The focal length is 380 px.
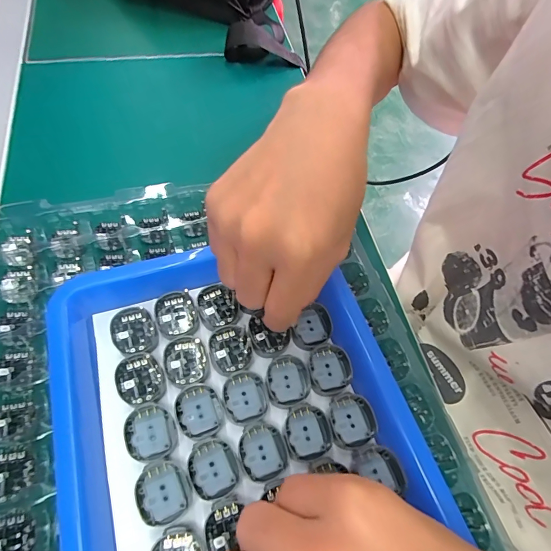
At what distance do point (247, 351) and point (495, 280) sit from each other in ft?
0.643

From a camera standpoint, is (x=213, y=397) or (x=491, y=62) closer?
(x=213, y=397)

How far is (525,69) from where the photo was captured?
224 millimetres

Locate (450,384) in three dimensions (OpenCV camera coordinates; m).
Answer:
(0.146, 0.091, 0.317)

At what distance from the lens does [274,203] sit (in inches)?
6.82

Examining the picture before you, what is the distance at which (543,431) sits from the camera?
0.897ft

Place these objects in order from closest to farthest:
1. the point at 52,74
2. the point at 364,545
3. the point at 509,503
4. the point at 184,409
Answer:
the point at 364,545 → the point at 184,409 → the point at 509,503 → the point at 52,74

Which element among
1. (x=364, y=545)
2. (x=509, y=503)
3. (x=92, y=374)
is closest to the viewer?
(x=364, y=545)

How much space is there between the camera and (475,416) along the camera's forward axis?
30.8 cm

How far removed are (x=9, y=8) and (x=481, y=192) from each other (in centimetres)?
48.3

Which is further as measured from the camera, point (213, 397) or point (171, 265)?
point (171, 265)

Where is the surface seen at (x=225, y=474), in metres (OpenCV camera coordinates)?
(-0.026, 0.105, 0.200)

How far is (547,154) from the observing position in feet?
0.766

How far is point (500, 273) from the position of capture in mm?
282

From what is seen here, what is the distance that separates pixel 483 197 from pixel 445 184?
0.096 feet

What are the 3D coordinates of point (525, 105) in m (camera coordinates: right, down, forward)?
(0.151, -0.103, 0.230)

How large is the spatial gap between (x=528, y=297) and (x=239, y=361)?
7.79 inches

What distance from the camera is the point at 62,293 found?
227 mm

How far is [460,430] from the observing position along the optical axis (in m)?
0.316

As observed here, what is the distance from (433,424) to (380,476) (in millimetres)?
52

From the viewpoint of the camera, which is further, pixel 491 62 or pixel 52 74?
pixel 52 74

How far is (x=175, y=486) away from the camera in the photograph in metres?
0.196

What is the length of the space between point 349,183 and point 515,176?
13.9cm
